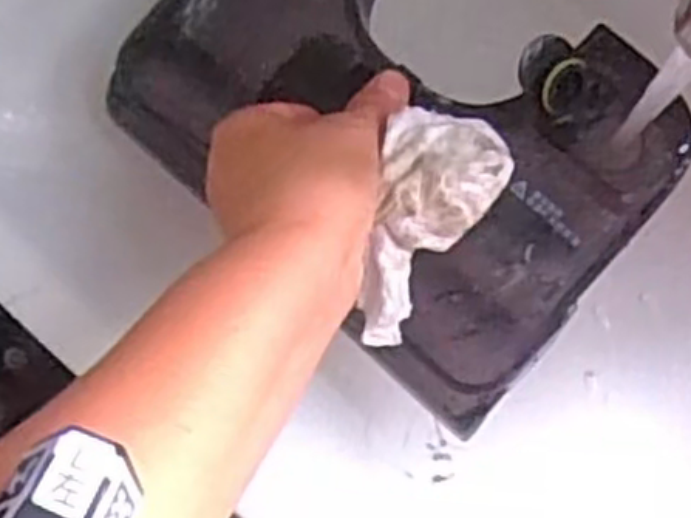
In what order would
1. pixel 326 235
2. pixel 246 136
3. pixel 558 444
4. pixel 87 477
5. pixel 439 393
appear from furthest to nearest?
pixel 558 444 → pixel 439 393 → pixel 246 136 → pixel 326 235 → pixel 87 477

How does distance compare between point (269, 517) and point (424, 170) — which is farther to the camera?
point (269, 517)

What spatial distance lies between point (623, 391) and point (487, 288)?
0.189 metres

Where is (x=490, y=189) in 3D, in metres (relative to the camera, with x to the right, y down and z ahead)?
(0.061, -0.029, 0.431)

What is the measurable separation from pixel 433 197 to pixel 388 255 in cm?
3.5

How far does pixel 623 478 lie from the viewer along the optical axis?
57.1cm

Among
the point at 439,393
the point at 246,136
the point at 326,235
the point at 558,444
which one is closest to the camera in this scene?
the point at 326,235

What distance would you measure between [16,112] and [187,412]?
302 millimetres

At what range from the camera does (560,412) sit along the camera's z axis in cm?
60.3

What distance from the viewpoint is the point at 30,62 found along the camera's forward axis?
57.0cm

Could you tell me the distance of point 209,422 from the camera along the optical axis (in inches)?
13.20

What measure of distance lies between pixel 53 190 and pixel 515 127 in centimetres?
25.8

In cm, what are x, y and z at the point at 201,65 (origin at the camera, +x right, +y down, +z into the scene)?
(-7.1, -9.5, 52.2)

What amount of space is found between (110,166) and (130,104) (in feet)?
0.139

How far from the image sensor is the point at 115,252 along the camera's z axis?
56.9 centimetres

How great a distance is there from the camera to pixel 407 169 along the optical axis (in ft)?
1.414

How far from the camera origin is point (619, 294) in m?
0.619

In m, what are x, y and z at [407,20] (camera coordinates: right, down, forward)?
(0.039, -0.148, 0.650)

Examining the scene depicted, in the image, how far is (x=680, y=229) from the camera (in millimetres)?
614

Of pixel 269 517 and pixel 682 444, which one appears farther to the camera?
pixel 682 444

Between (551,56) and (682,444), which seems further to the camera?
(682,444)

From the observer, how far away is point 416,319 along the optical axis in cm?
47.2

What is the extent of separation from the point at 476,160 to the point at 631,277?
23.6 centimetres
